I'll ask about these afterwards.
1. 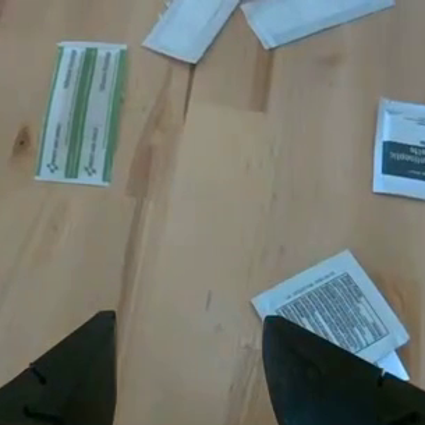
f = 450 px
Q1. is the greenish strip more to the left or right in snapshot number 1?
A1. Left.

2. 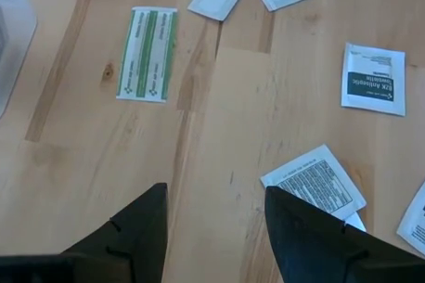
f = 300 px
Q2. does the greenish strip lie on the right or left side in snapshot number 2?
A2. Left.

